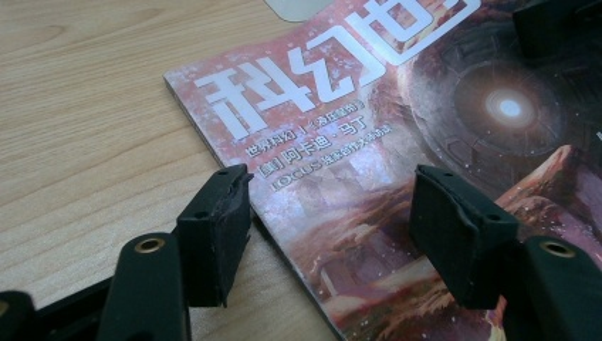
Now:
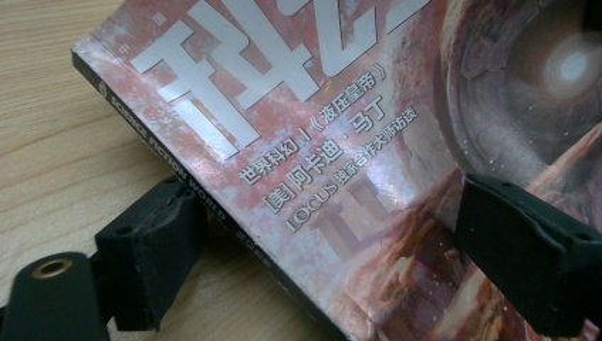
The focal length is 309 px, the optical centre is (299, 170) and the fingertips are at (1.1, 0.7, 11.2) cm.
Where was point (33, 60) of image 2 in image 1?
[134, 79]
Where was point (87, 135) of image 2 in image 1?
[170, 143]
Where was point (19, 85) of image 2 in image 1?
[122, 101]
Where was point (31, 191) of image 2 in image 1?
[127, 190]
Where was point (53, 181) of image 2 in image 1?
[143, 182]
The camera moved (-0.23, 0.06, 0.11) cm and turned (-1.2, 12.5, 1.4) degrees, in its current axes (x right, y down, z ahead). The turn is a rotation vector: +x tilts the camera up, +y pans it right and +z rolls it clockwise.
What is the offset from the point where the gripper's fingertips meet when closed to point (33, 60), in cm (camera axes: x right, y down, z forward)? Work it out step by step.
Same point in image 1: (134, 79)
Lens distortion: small
With the camera's turn undone = (134, 79) rotated by (1.2, -12.5, -1.4) degrees = (30, 62)
Disparity in x = 30 - 33 = -3 px, too small to triangulate
Depth ≈ 12.2 cm
Right of the camera ≈ -10.7 cm
Down from the camera ≈ -4.4 cm
Offset = (right, down, depth) - fingertips = (-10.7, -4.4, 12.2) - (1.1, 0.7, 11.2) = (-11.8, -5.1, 1.0) cm
Between the fingers? no
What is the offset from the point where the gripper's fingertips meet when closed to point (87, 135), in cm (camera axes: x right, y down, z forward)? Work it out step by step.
Same point in image 1: (170, 143)
Lens distortion: small
With the camera's turn undone = (170, 143) rotated by (1.2, -12.5, -1.4) degrees = (80, 137)
Disparity in x = 80 - 87 = -7 px, too small to triangulate
Depth ≈ 11.0 cm
Right of the camera ≈ -7.7 cm
Down from the camera ≈ -1.2 cm
Offset = (right, down, depth) - fingertips = (-7.7, -1.2, 11.0) - (1.1, 0.7, 11.2) = (-8.8, -1.9, -0.2) cm
Between the fingers? no
